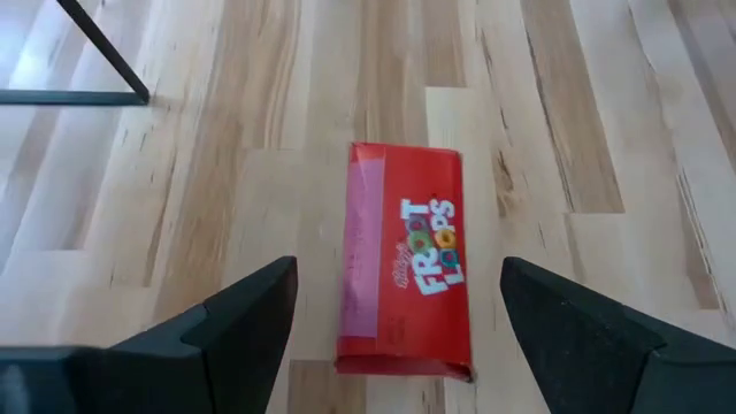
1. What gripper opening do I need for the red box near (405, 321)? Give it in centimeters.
3.5
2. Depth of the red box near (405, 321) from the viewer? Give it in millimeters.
100
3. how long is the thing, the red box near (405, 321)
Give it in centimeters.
7.0
